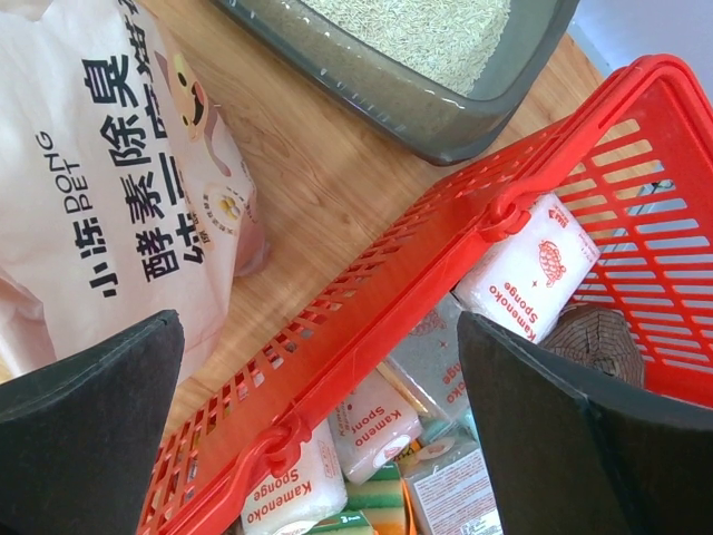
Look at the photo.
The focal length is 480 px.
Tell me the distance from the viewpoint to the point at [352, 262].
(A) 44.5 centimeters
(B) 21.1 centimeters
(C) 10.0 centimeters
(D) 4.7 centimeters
A
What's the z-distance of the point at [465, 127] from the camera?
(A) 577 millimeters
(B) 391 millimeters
B
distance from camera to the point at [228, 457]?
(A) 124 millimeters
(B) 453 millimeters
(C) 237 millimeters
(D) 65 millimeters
C
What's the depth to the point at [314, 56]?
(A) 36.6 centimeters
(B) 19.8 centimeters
A
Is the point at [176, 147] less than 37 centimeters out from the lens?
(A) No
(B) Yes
B
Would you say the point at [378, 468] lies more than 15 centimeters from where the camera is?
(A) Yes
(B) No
A
